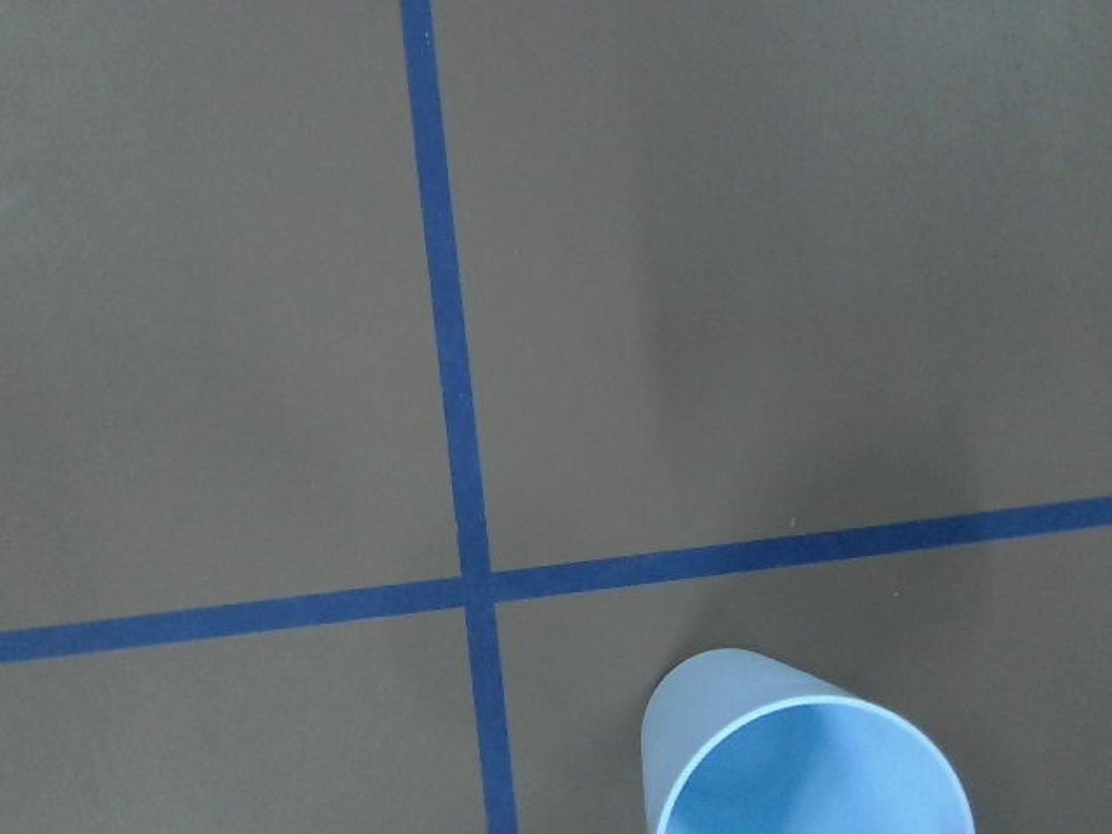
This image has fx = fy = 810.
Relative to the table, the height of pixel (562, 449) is 0 inches.
